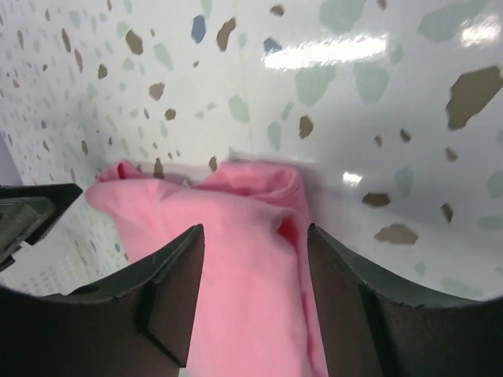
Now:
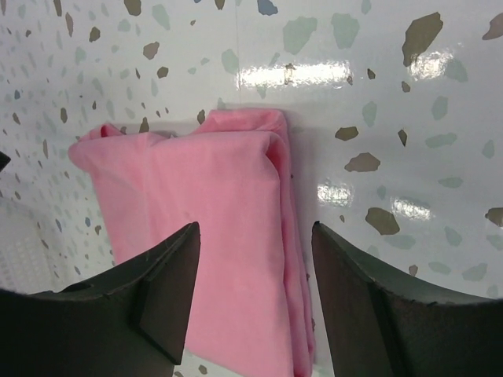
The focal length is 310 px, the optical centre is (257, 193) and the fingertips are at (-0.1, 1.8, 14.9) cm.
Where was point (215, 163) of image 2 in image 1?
[226, 229]
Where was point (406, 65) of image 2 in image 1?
[452, 128]
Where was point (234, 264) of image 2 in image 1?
[254, 329]
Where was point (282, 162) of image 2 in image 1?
[299, 236]
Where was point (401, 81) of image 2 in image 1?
[445, 147]
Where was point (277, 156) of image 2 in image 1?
[293, 230]
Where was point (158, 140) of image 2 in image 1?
[168, 192]
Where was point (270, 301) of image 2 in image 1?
[294, 371]
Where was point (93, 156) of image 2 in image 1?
[108, 200]
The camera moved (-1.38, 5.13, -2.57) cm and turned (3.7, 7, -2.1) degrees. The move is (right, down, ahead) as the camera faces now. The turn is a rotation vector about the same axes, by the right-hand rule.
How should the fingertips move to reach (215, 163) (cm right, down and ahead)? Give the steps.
In image 1: (226, 229)
Lens distortion: small
Corrected for the turn = (226, 229) rotated by (-3.7, -7, 2.1) degrees = (185, 249)
Parallax in y = 249 - 163 = 86 px
Pixels from centre = 249 - 193 = 56 px
Depth = (focal length · move down - pixels from centre · move ahead) / parallax = (310 · 5.13 - 56 · (-2.57)) / 86 = (1590.3 - (-143.92)) / 86 = 1734.22 / 86 = 20.2 cm
Right of the camera = (x - centre x) · depth / focal length = (215 - 257) · 20.2 / 310 = -2.7 cm
Down from the camera = (y - centre y) · depth / focal length = (163 - 193) · 20.2 / 310 = -2.0 cm
Offset = (right, down, depth) - fingertips = (-2.7, -2.0, 20.2) - (-0.1, 1.8, 14.9) = (-2.6, -3.8, 5.3) cm
Between the fingers? no
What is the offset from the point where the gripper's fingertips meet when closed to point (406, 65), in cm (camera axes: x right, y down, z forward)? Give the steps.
In image 1: (452, 128)
Lens distortion: small
Corrected for the turn = (452, 128) rotated by (-3.7, -7, 2.1) degrees = (403, 158)
Parallax in y = 158 - 65 = 93 px
Pixels from centre = 158 - 193 = -35 px
Depth = (focal length · move down - pixels from centre · move ahead) / parallax = (310 · 5.13 - (-35) · (-2.57)) / 93 = (1590.3 - 89.95) / 93 = 1500.35 / 93 = 16.1 cm
Right of the camera = (x - centre x) · depth / focal length = (406 - 257) · 16.1 / 310 = 7.7 cm
Down from the camera = (y - centre y) · depth / focal length = (65 - 193) · 16.1 / 310 = -6.6 cm
Offset = (right, down, depth) - fingertips = (7.7, -6.6, 16.1) - (-0.1, 1.8, 14.9) = (7.8, -8.4, 1.2) cm
Between the fingers? no
